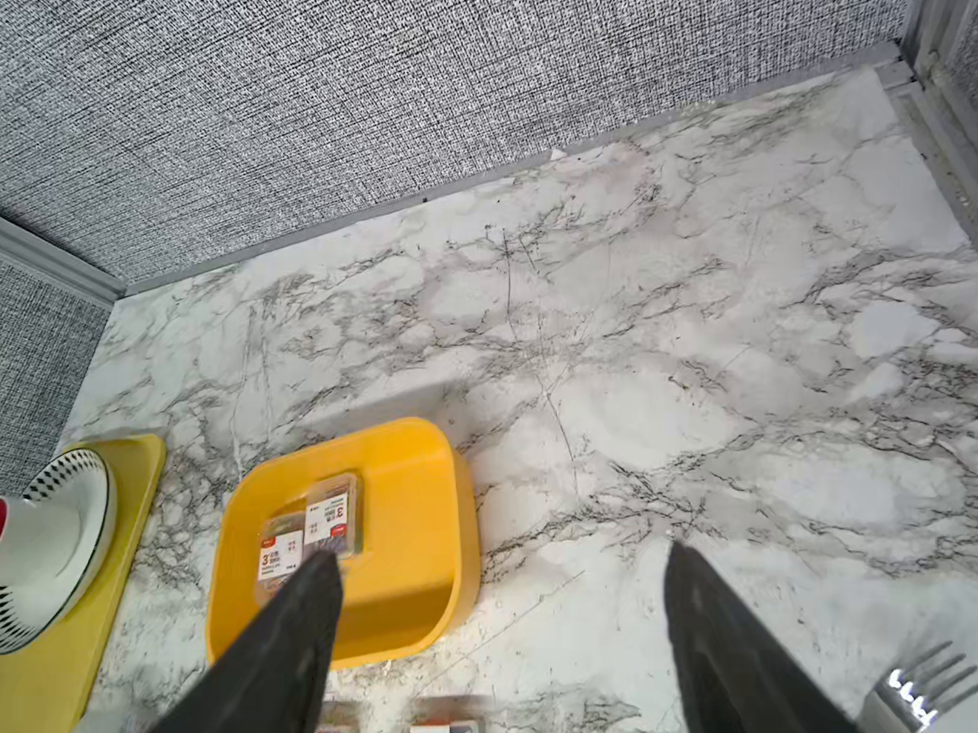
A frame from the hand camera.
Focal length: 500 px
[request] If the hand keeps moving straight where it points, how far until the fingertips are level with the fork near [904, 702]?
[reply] 4.1 inches
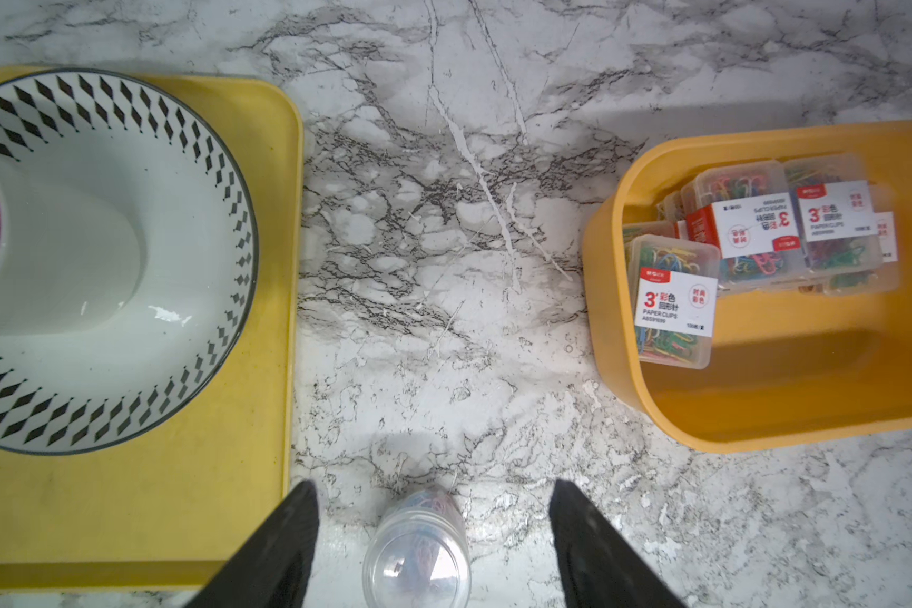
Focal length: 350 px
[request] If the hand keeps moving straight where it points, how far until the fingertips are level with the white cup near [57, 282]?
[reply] 3.7 inches
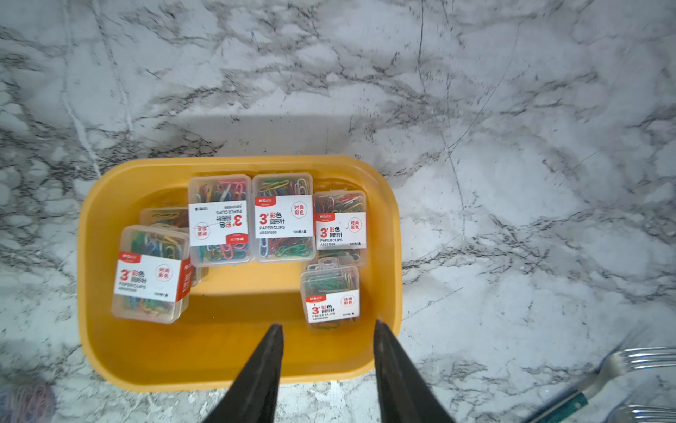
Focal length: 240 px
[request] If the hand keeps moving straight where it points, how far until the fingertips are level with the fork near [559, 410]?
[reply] 3.0 inches
